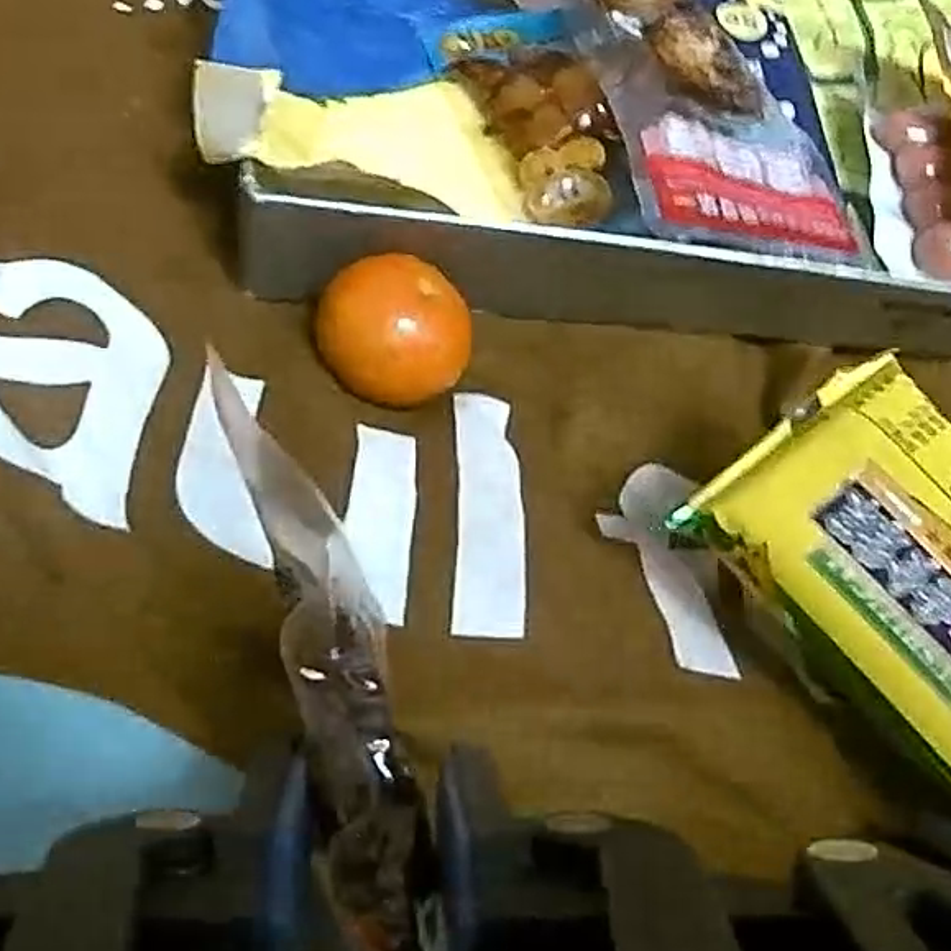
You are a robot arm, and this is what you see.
Ignore everything else; how wide is the orange ball seen at [395, 326] (centimetres)? A rough figure will do.
3 cm
Which is the far one, the orange ball seen at [395, 326] or the yellow packet seen at [915, 585]?
The orange ball
